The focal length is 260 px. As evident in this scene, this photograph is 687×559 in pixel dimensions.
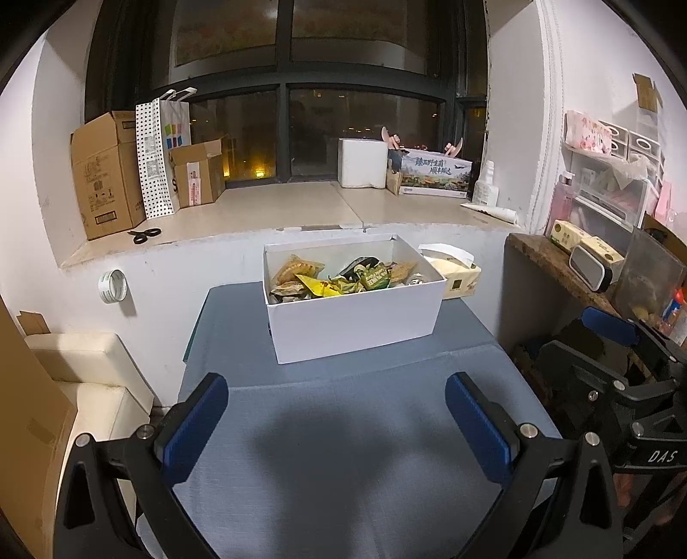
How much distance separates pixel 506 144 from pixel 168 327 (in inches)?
47.80

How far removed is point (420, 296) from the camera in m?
0.406

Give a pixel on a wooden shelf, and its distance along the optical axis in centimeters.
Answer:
[554,262], 51.4 centimeters

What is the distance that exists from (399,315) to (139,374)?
2.896 feet

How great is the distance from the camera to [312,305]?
0.359 meters

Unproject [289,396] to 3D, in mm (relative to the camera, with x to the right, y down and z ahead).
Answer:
(-72, 142, 361)

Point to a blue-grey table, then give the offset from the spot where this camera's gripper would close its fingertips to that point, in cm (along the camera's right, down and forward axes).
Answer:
(344, 452), offset (0.7, 15.9, 16.2)

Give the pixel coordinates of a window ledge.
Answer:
[279, 211]

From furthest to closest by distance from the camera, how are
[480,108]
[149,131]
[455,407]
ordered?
[480,108] → [149,131] → [455,407]

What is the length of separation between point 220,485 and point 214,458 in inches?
1.60

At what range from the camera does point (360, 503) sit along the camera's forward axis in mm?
235

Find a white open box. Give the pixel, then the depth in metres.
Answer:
(357, 323), 0.401 metres

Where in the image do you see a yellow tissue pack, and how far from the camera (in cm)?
[455,275], 52.6 cm

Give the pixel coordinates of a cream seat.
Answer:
(86, 387)

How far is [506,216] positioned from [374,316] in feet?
2.090

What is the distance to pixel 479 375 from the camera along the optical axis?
1.280 feet

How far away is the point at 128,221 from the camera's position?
59.9cm

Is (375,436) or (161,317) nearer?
(375,436)

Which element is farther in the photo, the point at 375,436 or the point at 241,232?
the point at 241,232

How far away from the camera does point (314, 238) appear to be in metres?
0.583

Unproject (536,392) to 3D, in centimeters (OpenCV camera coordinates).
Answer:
(87.4, 41.7, 86.8)

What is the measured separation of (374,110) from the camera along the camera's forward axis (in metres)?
0.887

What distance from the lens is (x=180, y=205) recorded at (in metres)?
0.739
